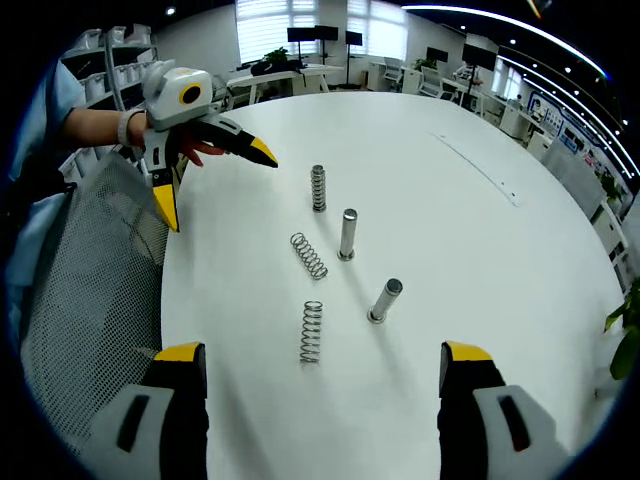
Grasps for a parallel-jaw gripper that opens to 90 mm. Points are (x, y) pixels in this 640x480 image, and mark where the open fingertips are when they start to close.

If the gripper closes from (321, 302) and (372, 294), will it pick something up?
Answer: No

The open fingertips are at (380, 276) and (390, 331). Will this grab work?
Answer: Yes

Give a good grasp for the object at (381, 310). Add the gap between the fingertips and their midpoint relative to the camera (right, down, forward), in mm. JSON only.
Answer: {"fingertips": [[381, 284], [389, 322]], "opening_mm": 32, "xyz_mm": [48, 43, 156]}

